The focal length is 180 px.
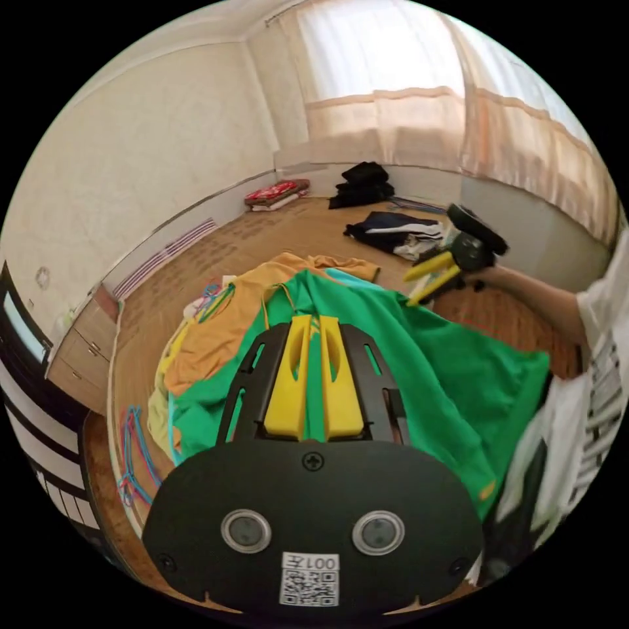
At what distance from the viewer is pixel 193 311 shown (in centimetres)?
59.2

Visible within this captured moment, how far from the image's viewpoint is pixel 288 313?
43.7cm

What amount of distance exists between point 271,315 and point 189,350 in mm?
261

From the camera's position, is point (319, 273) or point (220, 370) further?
point (319, 273)

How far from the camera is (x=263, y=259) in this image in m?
0.840

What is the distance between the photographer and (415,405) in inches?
10.16

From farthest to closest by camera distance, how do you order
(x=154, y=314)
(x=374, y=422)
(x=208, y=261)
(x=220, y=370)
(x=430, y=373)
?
(x=208, y=261) > (x=154, y=314) > (x=220, y=370) > (x=430, y=373) > (x=374, y=422)

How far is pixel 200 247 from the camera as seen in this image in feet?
4.302

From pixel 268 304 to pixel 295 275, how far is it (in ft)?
0.403

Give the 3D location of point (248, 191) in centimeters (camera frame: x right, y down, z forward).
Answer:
(-76.4, -138.6, 165.7)

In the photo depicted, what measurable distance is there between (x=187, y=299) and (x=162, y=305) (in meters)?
0.245

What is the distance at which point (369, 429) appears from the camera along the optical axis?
0.196ft

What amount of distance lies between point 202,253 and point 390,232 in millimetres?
1302

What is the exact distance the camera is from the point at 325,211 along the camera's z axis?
3.788 ft

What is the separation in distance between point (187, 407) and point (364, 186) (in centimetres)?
143.3

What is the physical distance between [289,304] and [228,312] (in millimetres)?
227

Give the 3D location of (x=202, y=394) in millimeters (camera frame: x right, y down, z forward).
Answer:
(-214, 141, 281)

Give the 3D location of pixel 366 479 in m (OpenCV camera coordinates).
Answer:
(0.014, 0.047, 0.040)

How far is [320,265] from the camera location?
61.0 centimetres

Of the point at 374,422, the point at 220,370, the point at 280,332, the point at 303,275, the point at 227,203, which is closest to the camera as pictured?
the point at 374,422

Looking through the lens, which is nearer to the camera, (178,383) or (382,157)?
(178,383)

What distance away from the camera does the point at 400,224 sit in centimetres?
67.1

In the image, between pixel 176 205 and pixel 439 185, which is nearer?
pixel 439 185
